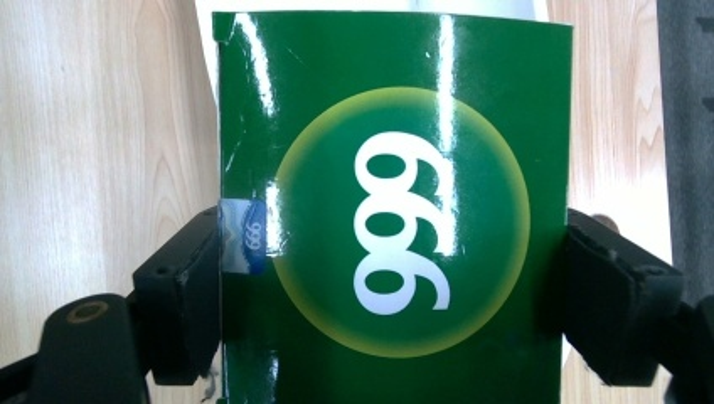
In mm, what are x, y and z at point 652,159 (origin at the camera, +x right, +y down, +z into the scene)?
(296, -43, 362)

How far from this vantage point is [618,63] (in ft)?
1.165

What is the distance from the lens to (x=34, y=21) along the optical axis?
0.866 ft

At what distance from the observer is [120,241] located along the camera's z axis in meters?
0.274

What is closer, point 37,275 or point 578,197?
point 37,275

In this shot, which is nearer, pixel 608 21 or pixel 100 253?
pixel 100 253

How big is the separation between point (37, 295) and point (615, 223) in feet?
1.624

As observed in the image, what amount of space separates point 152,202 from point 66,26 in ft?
0.469

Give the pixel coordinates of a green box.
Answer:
(396, 211)

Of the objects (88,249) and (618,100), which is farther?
(618,100)

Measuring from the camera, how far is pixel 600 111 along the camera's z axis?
351 millimetres

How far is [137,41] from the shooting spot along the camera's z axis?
276mm

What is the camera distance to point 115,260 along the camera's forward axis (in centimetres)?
27.4

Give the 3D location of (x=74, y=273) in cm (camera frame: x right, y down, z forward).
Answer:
(-20.8, 5.3, 26.9)

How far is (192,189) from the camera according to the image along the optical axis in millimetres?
284

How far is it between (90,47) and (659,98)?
510 millimetres

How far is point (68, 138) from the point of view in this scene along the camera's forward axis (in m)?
0.268

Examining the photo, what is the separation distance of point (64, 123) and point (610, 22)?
48.5cm
